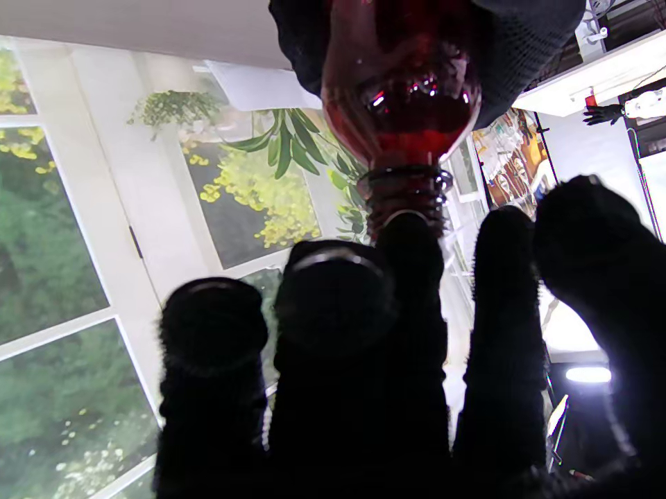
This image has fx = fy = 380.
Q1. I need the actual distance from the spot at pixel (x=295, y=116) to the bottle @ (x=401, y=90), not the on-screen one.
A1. 59 cm

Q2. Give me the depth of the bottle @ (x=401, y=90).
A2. 12 cm

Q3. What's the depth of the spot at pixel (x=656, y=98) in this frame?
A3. 178 cm

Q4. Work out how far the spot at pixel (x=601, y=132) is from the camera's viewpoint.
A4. 323 cm

